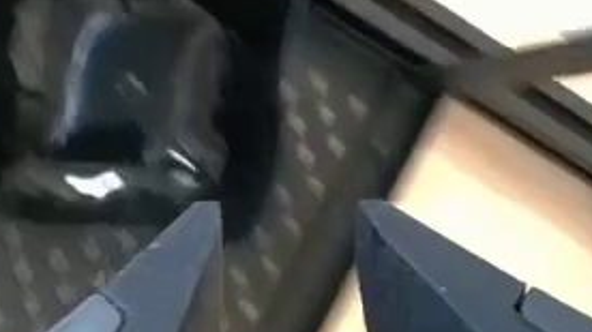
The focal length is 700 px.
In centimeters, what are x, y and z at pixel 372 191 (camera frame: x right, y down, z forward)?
(2.6, 0.8, 24.6)

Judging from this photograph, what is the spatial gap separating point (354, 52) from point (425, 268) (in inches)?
6.67

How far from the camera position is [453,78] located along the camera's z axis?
0.233 m

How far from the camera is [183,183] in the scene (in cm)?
22.4

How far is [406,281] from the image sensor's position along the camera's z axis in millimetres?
86

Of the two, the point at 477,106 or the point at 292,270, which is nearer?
the point at 292,270

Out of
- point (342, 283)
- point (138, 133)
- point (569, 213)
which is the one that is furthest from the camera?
point (569, 213)

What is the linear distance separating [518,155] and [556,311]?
0.200 m

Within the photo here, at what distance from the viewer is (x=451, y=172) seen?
25.9 cm

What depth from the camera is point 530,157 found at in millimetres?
267

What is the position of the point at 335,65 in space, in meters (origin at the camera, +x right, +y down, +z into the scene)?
(0.013, -0.035, 0.243)

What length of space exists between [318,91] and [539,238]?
0.101 meters

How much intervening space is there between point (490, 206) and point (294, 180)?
75 mm

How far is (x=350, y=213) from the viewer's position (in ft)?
0.801

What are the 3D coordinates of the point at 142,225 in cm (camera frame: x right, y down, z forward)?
(-5.0, 1.9, 22.6)

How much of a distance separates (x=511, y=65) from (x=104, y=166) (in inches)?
4.87

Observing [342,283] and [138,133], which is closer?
[138,133]

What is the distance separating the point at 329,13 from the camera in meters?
0.236

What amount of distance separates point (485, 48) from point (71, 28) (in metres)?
0.139

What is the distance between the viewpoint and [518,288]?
7.8cm

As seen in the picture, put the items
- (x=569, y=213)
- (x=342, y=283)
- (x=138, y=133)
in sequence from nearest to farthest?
(x=138, y=133) → (x=342, y=283) → (x=569, y=213)

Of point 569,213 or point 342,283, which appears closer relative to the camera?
point 342,283

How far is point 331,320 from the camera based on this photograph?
0.799 ft
